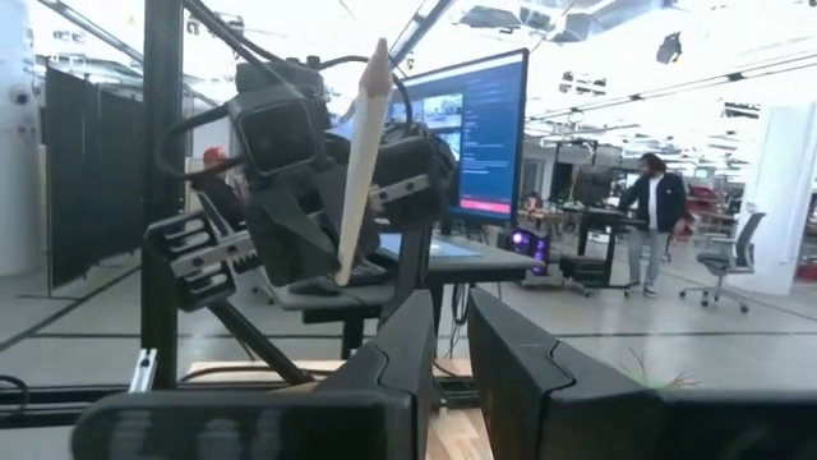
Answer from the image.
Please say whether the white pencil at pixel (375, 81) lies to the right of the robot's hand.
No
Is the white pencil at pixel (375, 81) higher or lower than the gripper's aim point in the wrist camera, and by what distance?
Up 5.5 cm
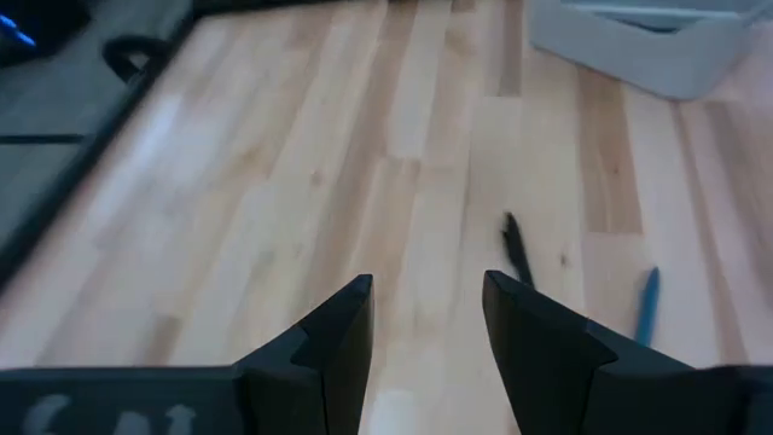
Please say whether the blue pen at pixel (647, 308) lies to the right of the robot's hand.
Yes
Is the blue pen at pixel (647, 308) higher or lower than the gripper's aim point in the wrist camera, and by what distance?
Down 8.7 cm
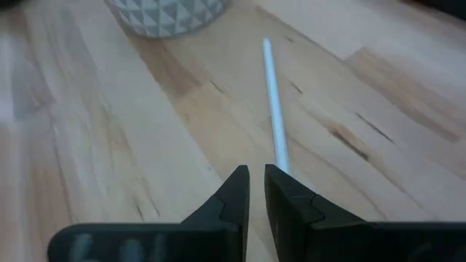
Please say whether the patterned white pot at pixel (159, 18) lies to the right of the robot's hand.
No
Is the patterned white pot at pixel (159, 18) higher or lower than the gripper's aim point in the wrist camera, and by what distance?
Up 7.8 cm
